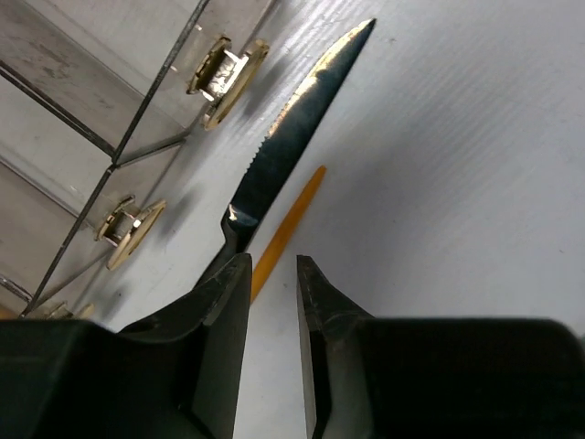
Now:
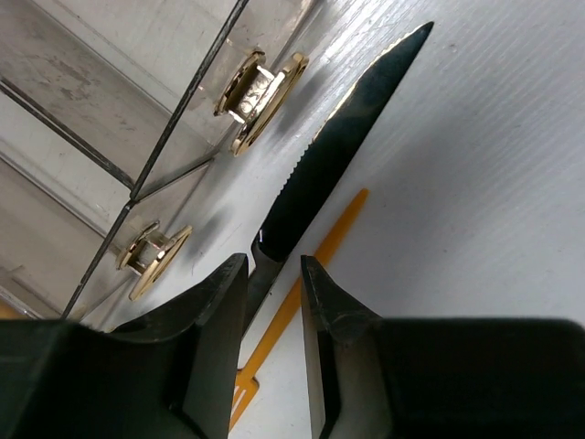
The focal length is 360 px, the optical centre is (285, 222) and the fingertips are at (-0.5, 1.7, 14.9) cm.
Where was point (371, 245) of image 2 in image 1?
[330, 218]
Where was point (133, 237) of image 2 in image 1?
[110, 208]
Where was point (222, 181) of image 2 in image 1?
[193, 162]
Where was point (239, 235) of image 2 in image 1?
[209, 213]
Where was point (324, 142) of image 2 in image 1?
[285, 124]
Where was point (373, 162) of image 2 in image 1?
[329, 142]
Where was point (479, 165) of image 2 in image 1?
[421, 146]
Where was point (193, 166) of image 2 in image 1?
[167, 143]
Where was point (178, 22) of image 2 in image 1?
[152, 13]
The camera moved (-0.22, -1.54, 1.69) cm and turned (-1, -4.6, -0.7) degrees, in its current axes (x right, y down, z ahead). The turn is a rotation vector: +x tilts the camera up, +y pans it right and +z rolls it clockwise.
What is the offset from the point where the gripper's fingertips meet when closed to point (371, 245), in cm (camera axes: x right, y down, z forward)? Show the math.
Same point in image 1: (330, 218)
Lens distortion: small
With the camera's turn undone = (330, 218) rotated by (1, 4.6, 0.7) degrees = (360, 212)
Parallax in y = 212 − 245 = -33 px
Pixels from centre = 212 − 222 = -10 px
Depth = (focal length × move down − pixels from centre × move ahead) / parallax = (360 × (-1.54) − (-10) × 1.69) / (-33) = (-554.4 − (-16.9)) / (-33) = -537.5 / (-33) = 16.3 cm
Right of the camera = (x − centre x) × depth / focal length = (371 − 285) × 16.3 / 360 = 3.9 cm
Down from the camera = (y − centre y) × depth / focal length = (245 − 222) × 16.3 / 360 = 1.0 cm
From the fingertips = (right, down, depth) − fingertips = (3.9, 1.0, 16.3) − (-0.5, 1.7, 14.9) = (4.4, -0.7, 1.4) cm
Is that point where the fingertips would close? maybe
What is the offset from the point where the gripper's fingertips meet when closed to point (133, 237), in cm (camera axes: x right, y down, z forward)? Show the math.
Same point in image 1: (110, 208)
Lens distortion: small
With the camera's turn undone = (110, 208) rotated by (1, 4.6, 0.7) degrees = (145, 200)
Parallax in y = 200 − 237 = -37 px
Pixels from centre = 200 − 222 = -22 px
Depth = (focal length × move down − pixels from centre × move ahead) / parallax = (360 × (-1.54) − (-22) × 1.69) / (-37) = (-554.4 − (-37.18)) / (-37) = -517.22 / (-37) = 14.0 cm
Right of the camera = (x − centre x) × depth / focal length = (133 − 285) × 14.0 / 360 = -5.9 cm
Down from the camera = (y − centre y) × depth / focal length = (237 − 222) × 14.0 / 360 = 0.6 cm
From the fingertips = (right, down, depth) − fingertips = (-5.9, 0.6, 14.0) − (-0.5, 1.7, 14.9) = (-5.4, -1.1, -0.9) cm
Is that point where the fingertips would close? no
